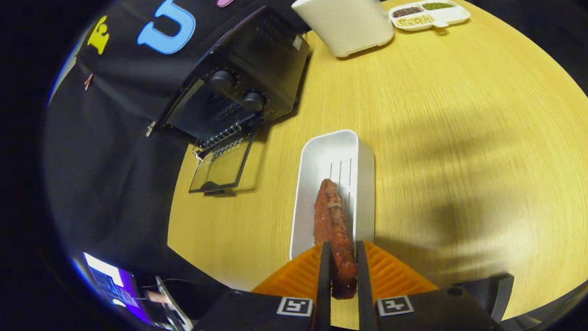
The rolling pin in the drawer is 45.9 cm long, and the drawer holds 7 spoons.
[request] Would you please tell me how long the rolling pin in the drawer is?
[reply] The rolling pin in the drawer is 45.9 cm long.
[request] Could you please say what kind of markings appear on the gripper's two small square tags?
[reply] Black-and-white blocky marker patterns.
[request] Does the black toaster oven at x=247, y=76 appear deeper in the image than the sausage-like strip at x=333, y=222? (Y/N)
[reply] Y
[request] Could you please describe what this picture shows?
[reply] A gripper with orange fingers holds a long reddish-brown food-like item over a white tray on a wooden table, with a small black toaster oven standing open nearby.
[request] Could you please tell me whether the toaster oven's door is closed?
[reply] No, the toaster oven's door is open.
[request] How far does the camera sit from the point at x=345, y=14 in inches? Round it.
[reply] about 9 inches
